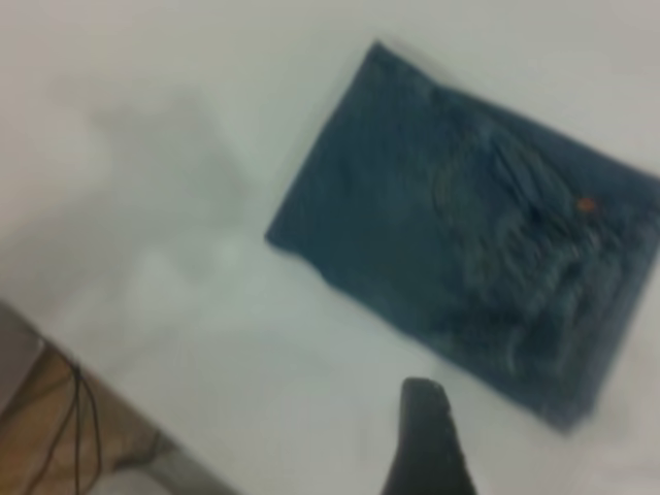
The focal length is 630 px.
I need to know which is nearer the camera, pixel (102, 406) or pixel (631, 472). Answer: pixel (631, 472)
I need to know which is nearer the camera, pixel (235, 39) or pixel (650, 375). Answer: pixel (650, 375)
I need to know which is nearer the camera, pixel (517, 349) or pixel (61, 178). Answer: pixel (517, 349)
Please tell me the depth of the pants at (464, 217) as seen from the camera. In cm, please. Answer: roughly 48.2cm
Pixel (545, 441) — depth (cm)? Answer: roughly 46.6cm
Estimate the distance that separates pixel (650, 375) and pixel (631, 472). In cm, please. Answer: roughly 7.1cm
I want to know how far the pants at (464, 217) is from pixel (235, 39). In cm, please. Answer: roughly 25.6cm
